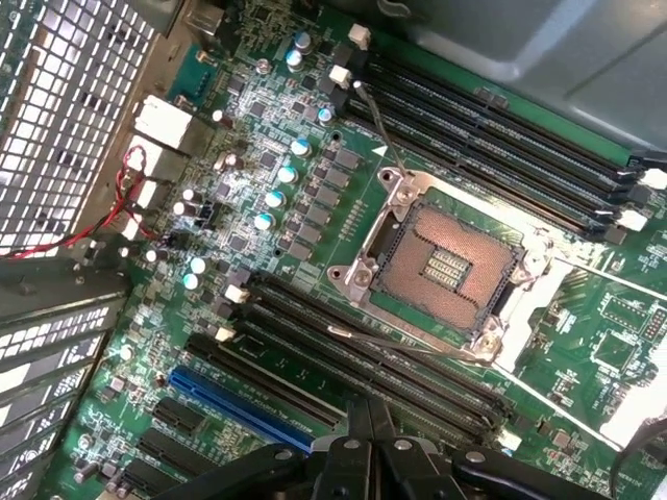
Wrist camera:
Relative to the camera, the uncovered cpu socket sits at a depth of 207 mm.
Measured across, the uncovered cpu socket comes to 60 mm.
